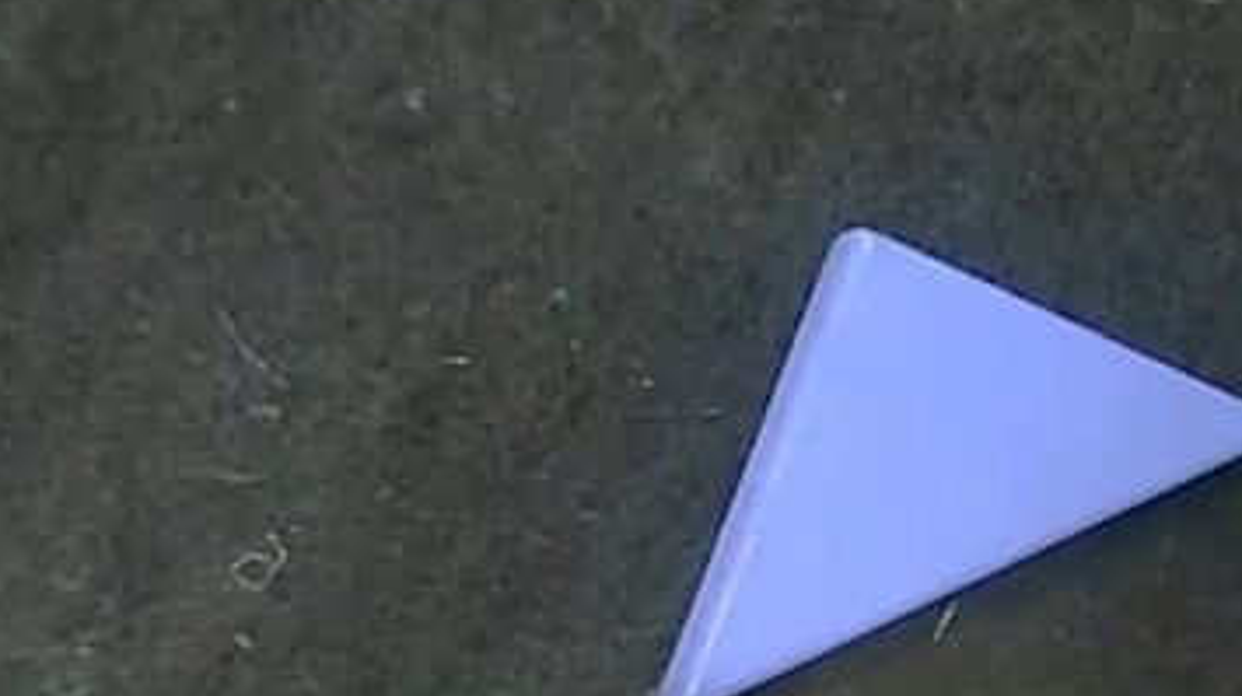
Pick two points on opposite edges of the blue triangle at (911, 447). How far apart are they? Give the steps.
Actual span: about 3.3 cm
Edge pixels: (825, 264), (975, 580)
Apparent span = sqrt((975 - 825)^2 + (580 - 264)^2) = 350 px
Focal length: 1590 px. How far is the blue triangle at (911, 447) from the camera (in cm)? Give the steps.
Distance = focal length * actual span / apparent span = 1590 * 3.3 / 350 = 15.0 cm
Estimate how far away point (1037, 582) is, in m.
0.16
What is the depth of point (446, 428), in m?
0.15
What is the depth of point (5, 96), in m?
0.14
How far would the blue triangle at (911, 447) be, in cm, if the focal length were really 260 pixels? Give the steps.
Distance = focal length * actual span / apparent span = 260 * 3.3 / 350 = 2.5 cm
